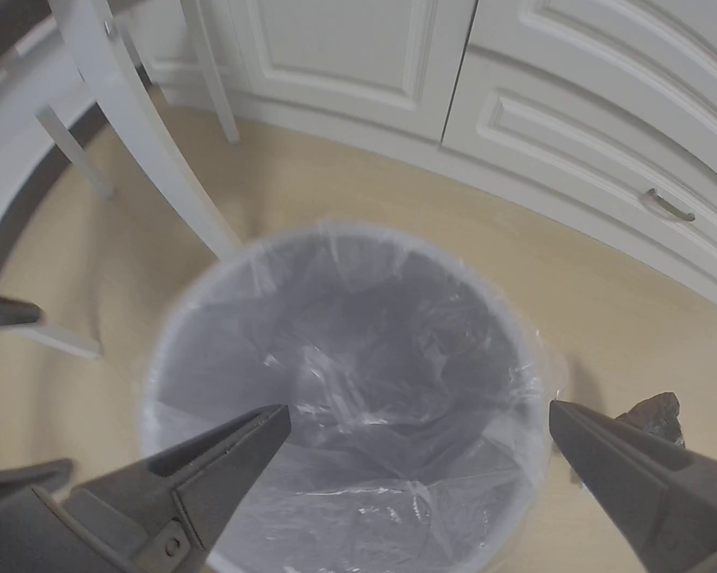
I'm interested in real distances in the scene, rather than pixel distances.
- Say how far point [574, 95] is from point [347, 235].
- Around 35.0 cm.
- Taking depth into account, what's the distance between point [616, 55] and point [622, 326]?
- Around 43.6 cm.
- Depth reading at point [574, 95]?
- Around 24.0 cm.
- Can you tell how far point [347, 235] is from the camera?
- Around 17.6 cm.
